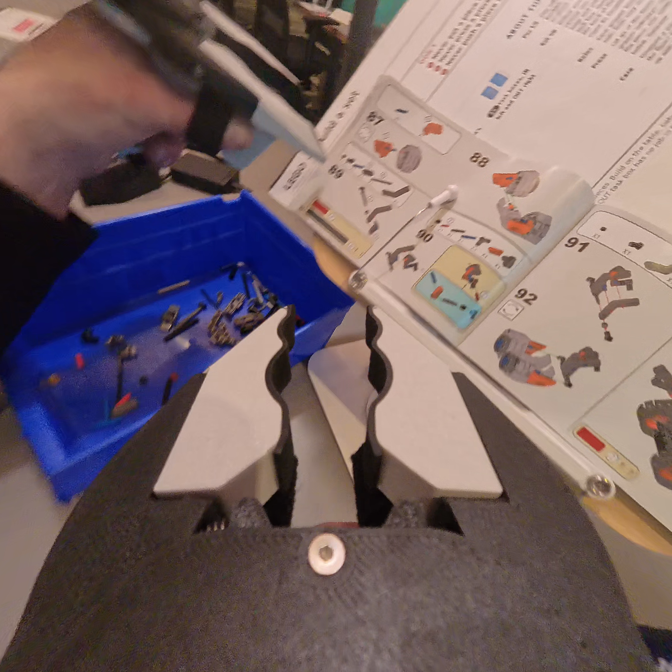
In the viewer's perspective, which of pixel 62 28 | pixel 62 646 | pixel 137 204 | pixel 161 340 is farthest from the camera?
pixel 137 204

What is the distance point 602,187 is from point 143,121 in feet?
0.96

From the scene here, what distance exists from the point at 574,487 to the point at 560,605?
0.18 m

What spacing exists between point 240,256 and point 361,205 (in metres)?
0.25

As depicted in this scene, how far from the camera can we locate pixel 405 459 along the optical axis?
69mm

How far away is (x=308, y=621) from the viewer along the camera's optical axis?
0.04 m

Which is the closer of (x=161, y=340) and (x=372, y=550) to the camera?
(x=372, y=550)

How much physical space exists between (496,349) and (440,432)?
0.15 metres

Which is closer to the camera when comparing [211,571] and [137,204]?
[211,571]

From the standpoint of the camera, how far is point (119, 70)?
0.580ft

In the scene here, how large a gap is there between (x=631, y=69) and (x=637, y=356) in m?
0.18

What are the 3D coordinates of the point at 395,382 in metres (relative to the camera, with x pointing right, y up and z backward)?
(0.017, -0.013, -0.090)

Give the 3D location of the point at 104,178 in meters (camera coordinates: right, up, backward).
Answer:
(-0.338, 0.230, -0.450)

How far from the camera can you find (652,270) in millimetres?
183

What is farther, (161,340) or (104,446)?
(161,340)

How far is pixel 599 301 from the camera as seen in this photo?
0.19 meters

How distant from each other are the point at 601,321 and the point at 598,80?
0.16 m

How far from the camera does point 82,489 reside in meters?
0.23

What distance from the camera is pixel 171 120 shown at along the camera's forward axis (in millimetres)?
201

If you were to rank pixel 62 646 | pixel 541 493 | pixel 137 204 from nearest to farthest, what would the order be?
pixel 62 646 < pixel 541 493 < pixel 137 204

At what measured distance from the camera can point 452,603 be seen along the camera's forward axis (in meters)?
0.04

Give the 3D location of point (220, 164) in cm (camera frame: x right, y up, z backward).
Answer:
(-21.6, 31.9, -57.9)

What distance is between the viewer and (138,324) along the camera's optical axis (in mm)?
357
